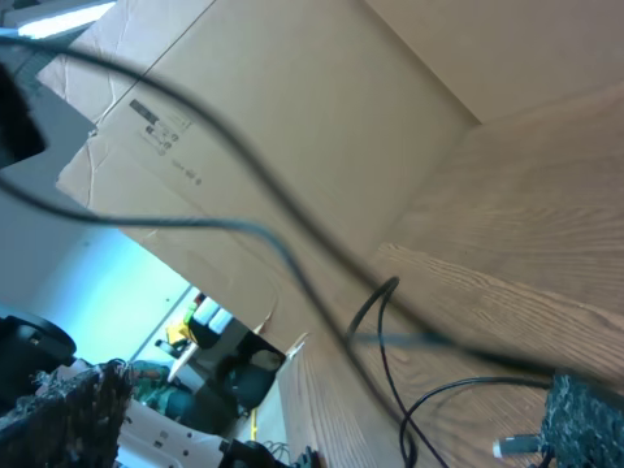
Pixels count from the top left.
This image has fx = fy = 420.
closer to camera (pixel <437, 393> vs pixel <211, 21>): Pixel <437, 393>
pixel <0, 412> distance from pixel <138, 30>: 90.1 centimeters
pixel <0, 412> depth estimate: 40.7 centimeters
